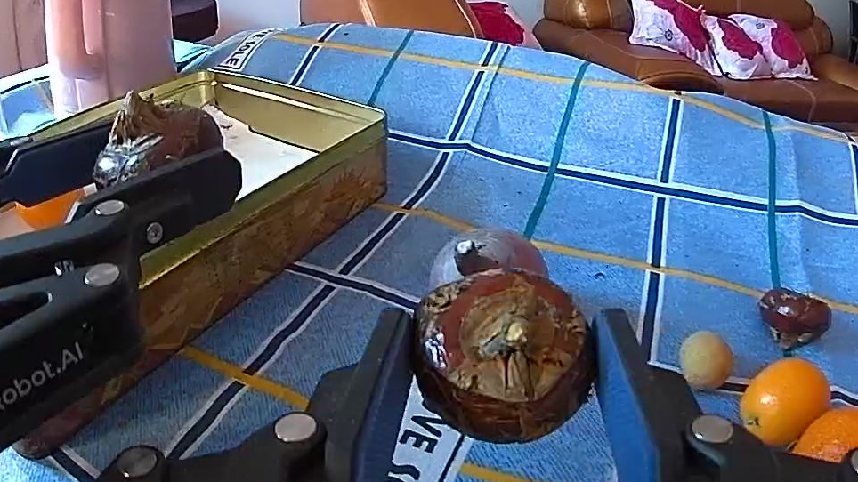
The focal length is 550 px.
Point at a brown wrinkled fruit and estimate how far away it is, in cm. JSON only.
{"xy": [504, 358], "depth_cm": 10.2}
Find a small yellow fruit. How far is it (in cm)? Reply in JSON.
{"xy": [707, 358], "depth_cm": 21.4}
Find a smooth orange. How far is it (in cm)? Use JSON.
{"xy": [850, 427], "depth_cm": 15.1}
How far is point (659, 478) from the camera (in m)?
0.067
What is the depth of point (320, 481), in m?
0.067
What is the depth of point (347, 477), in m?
0.067
